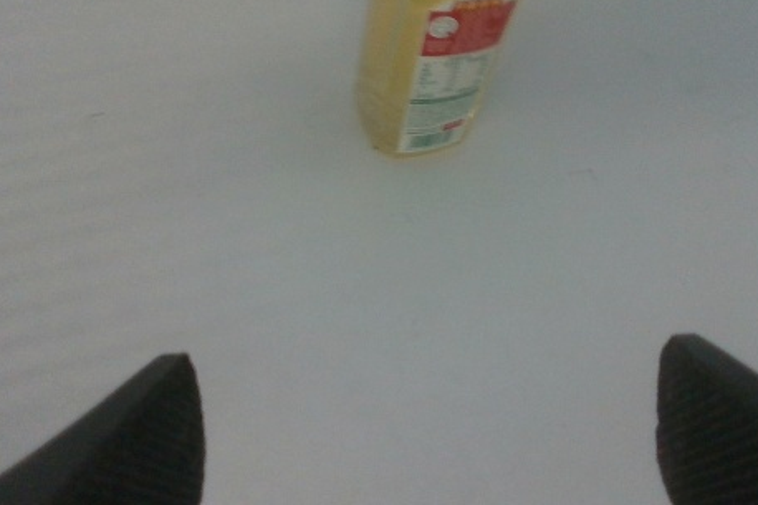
**Question:** What tool-frame translation puts the tip on the yellow bottle located at (442, 43) (cm)?
**Answer:** 1.0 to the right, 2.1 up and 23.7 forward

